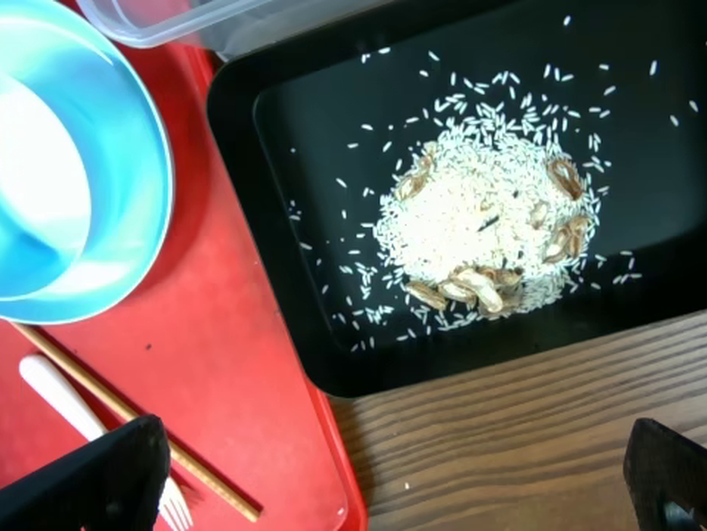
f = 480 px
The along-axis distance from the fingertips to the red tray at (189, 348) works out to 0.185 m.
The forward distance from the fingertips along the gripper's axis to the chopstick is 0.175 m.
With respect to the gripper tips, the lateral displacement of the red tray at (189, 348) is 0.135 m left.
The black tray at (706, 211) appears at a camera distance of 0.269 m.
